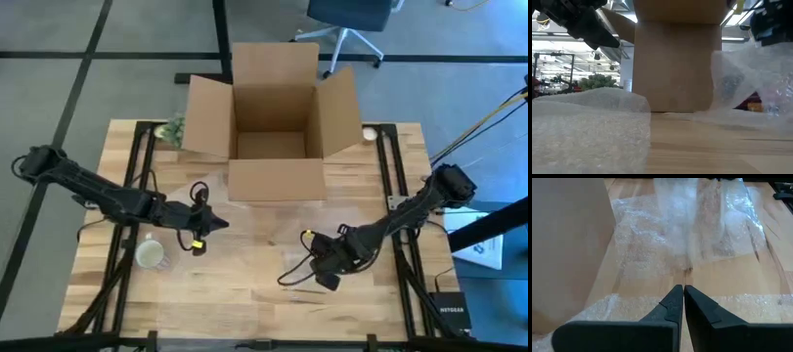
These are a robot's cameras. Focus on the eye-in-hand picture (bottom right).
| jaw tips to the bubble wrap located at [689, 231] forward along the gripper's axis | 28 cm |
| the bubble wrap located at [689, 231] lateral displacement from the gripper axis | 4 cm to the right |
